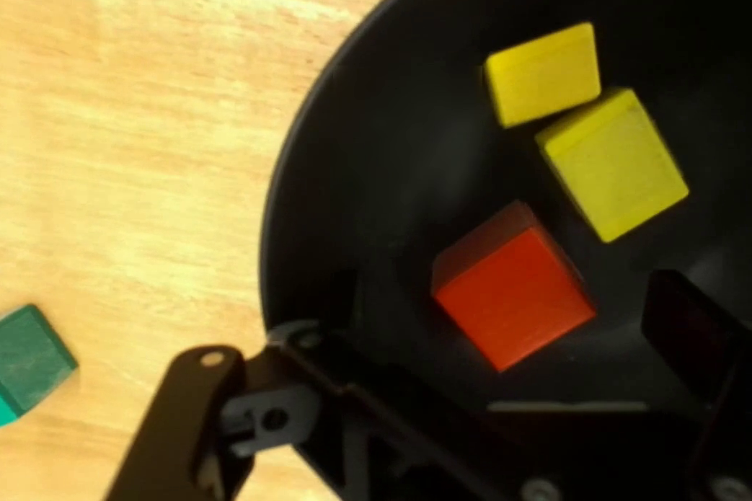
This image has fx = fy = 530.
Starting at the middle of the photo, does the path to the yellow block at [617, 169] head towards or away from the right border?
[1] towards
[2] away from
1
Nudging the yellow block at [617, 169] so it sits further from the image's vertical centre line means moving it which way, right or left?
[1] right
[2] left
1
